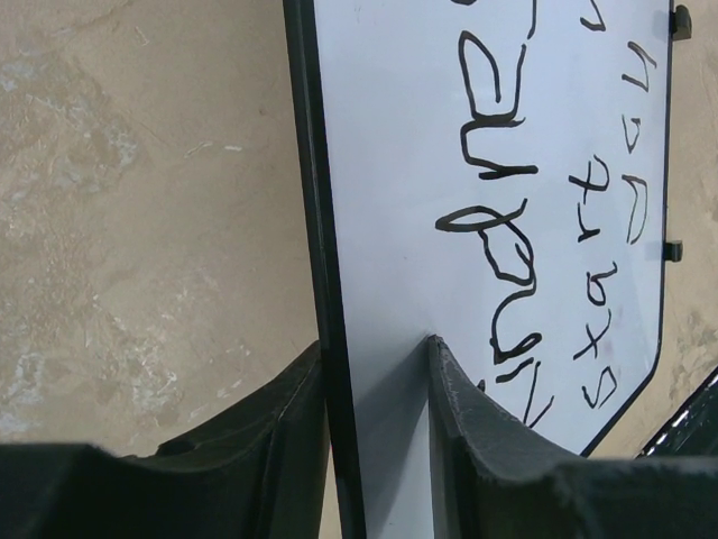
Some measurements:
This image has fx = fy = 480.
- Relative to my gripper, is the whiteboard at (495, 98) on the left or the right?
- Right.
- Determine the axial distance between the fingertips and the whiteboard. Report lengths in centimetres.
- 7.1 centimeters.
